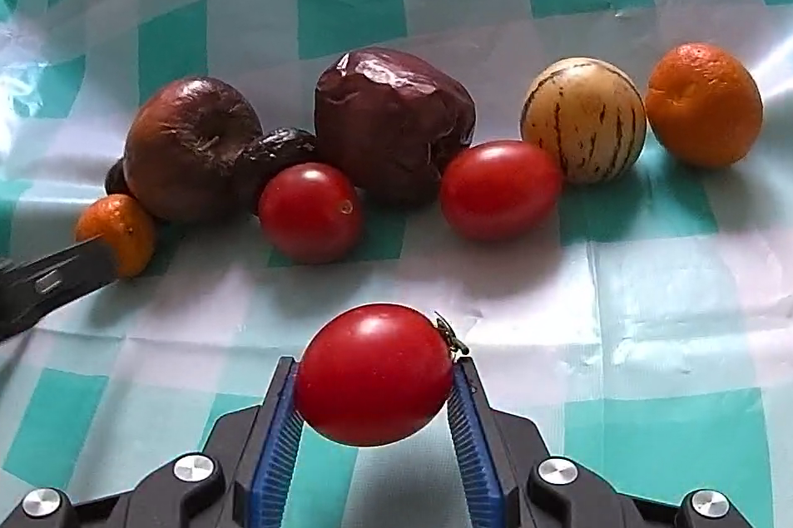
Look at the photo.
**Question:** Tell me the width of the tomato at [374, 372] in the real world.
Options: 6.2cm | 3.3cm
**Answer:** 3.3cm

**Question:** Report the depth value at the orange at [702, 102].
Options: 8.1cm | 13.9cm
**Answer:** 13.9cm

